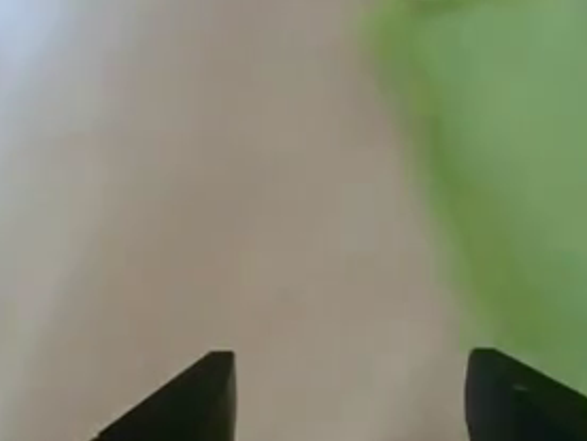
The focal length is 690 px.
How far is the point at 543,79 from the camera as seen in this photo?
187mm

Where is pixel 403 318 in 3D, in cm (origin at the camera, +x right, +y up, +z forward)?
(3.1, -2.8, 19.5)

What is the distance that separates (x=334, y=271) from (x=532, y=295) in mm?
58

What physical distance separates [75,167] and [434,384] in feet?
0.539

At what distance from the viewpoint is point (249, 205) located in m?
0.228

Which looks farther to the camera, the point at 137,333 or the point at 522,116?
the point at 137,333

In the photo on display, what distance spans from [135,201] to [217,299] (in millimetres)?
53

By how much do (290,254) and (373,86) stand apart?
5.7 centimetres

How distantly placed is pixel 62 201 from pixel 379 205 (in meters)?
0.136

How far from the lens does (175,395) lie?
0.278 ft

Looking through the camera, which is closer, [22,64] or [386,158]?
[386,158]

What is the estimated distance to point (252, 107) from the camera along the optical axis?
23.3cm

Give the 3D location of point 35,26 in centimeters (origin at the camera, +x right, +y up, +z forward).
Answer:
(-11.1, 8.2, 29.7)

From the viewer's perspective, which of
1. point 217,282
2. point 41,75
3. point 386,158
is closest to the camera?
point 386,158

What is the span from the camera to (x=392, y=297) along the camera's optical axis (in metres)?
0.198

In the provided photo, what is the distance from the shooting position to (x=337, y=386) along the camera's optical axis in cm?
20.2

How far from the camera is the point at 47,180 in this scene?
0.916 ft

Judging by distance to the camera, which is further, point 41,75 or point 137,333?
point 41,75

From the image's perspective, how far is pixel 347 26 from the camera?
0.721 ft

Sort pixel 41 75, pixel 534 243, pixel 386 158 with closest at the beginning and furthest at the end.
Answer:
pixel 534 243
pixel 386 158
pixel 41 75

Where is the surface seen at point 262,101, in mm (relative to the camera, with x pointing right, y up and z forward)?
(-11, 39, 232)

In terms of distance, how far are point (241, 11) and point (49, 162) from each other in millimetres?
102

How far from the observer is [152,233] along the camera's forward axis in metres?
0.247
